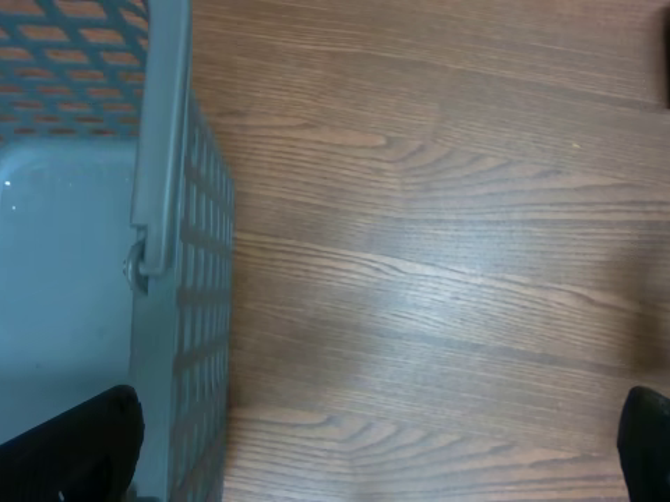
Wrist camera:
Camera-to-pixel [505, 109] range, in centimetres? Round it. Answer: Around 46 cm
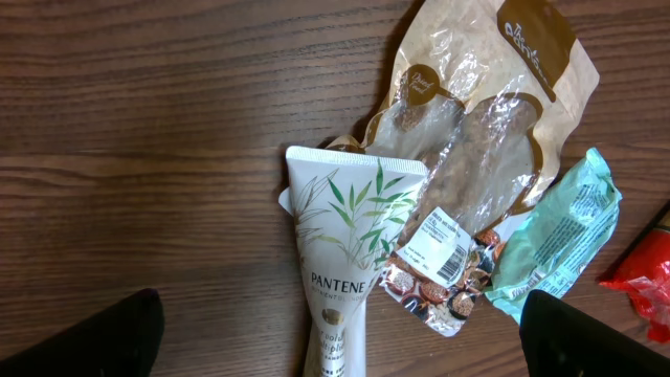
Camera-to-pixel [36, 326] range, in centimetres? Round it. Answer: Around 20 cm
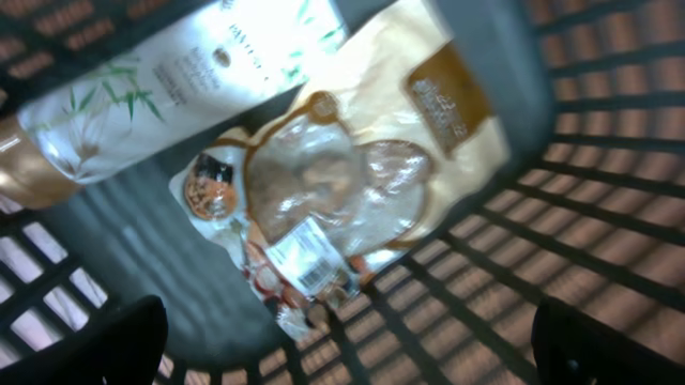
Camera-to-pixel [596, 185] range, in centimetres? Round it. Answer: Around 23 cm
